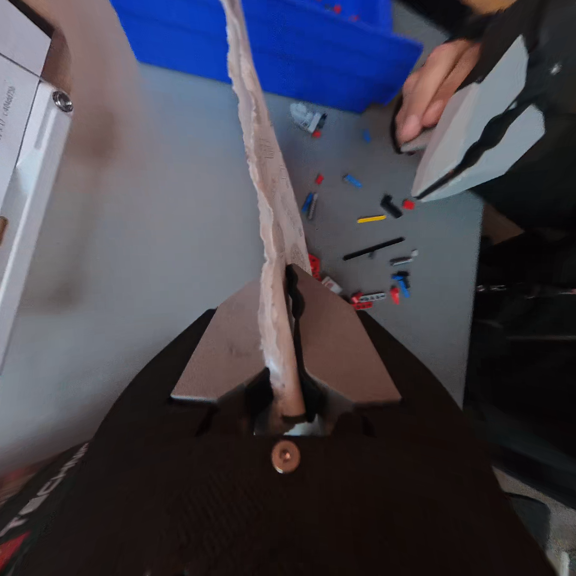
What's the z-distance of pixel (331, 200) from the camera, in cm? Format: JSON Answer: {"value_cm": 30.2}
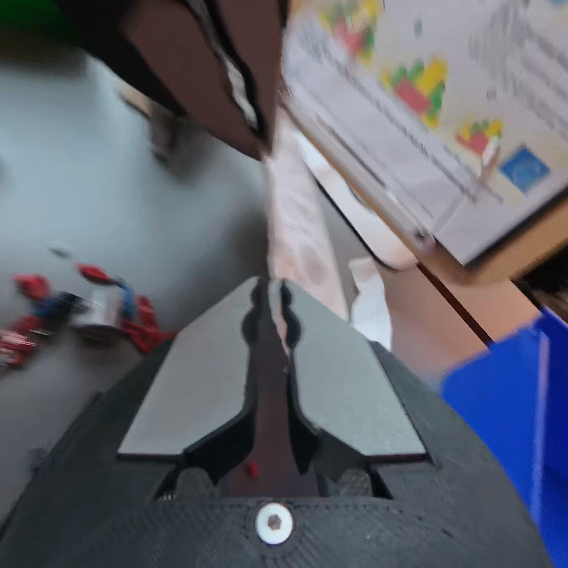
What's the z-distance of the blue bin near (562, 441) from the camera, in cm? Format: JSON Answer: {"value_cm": 27.5}
